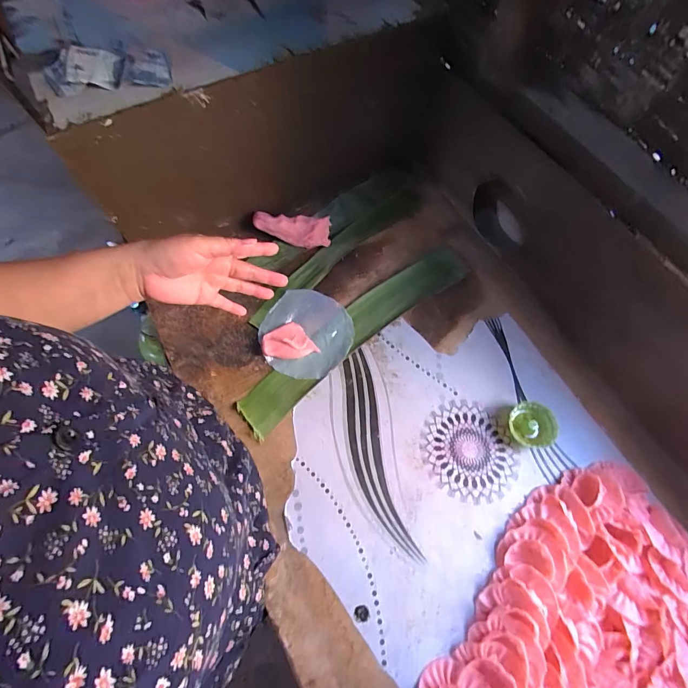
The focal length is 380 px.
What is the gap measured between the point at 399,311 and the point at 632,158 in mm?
404

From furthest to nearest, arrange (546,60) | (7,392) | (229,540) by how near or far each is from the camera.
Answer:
(546,60) → (229,540) → (7,392)

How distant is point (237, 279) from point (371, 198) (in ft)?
1.133

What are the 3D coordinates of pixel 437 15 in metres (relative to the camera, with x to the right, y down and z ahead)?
(0.124, -0.436, 0.502)

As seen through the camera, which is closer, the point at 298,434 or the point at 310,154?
the point at 298,434

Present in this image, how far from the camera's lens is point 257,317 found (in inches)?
23.03

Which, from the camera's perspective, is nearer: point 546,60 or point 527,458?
point 527,458

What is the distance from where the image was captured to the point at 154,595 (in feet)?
0.632

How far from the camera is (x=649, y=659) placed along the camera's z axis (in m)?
0.399

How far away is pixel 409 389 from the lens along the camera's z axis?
21.47 inches

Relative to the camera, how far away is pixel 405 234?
2.126 feet

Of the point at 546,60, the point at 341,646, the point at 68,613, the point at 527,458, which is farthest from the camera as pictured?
the point at 546,60

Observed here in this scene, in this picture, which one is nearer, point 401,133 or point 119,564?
point 119,564

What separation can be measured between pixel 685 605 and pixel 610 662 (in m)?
0.103

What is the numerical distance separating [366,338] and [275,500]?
0.840 ft

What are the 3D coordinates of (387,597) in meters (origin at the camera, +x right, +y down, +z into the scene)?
(0.050, 0.297, 0.441)

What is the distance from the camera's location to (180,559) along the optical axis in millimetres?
216

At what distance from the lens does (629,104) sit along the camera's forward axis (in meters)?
0.533

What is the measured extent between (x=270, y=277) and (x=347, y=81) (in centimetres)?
31.1

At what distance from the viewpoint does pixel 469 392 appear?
21.40 inches

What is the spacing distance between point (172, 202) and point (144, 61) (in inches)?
6.19

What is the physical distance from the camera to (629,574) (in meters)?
0.427

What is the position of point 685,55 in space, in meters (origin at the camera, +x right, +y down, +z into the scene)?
(0.426, -0.359, 0.471)
